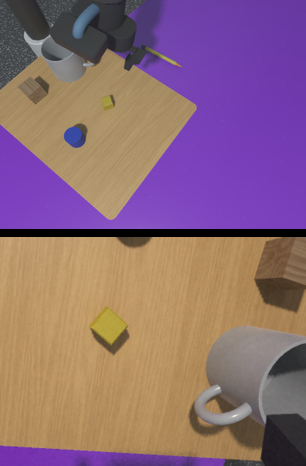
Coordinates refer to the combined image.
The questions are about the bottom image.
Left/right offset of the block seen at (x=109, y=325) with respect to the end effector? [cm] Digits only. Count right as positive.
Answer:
-1.2
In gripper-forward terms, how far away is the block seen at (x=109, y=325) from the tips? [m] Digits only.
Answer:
0.168
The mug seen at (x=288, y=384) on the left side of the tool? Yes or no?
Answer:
No
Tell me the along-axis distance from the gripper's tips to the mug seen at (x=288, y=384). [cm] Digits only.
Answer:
18.9
